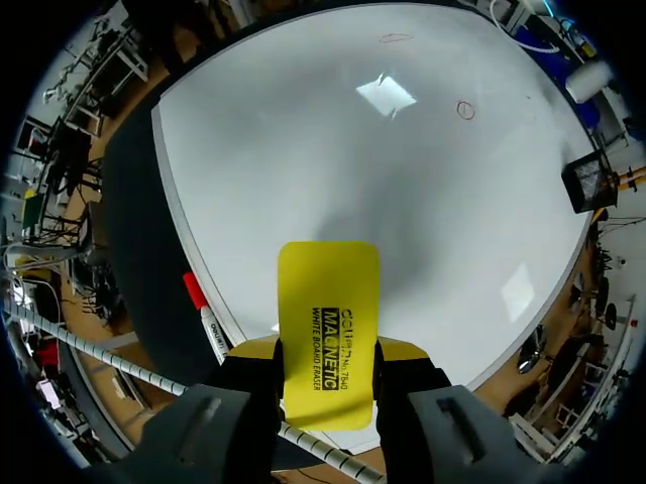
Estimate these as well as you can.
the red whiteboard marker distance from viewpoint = 16.9cm.
